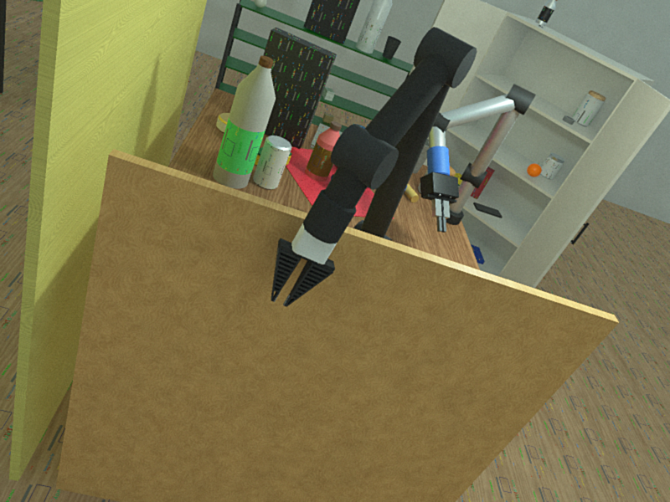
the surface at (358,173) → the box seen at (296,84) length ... 90.1 cm
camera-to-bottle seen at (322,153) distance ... 144.8 cm
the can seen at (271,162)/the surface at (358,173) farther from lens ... the can seen at (271,162)
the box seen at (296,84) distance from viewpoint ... 151.8 cm
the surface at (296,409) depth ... 105.1 cm
